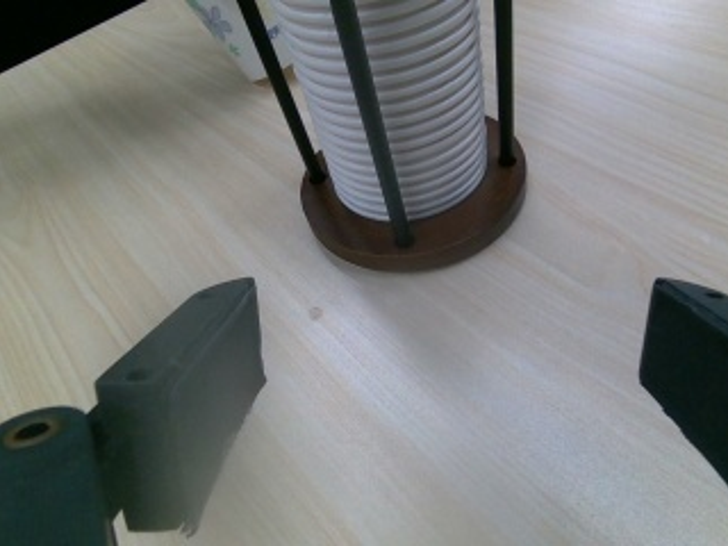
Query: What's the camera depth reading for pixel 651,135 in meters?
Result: The depth of pixel 651,135 is 0.227 meters.
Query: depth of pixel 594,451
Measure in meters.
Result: Pixel 594,451 sits 0.150 meters from the camera.
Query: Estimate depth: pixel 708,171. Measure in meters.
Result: Pixel 708,171 lies at roughly 0.206 meters from the camera.
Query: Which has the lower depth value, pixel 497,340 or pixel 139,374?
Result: Weighing pixel 497,340 against pixel 139,374 for camera distance, the nearer is pixel 139,374.
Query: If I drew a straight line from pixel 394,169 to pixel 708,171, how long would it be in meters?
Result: Going straight from pixel 394,169 to pixel 708,171 covers 0.142 meters.
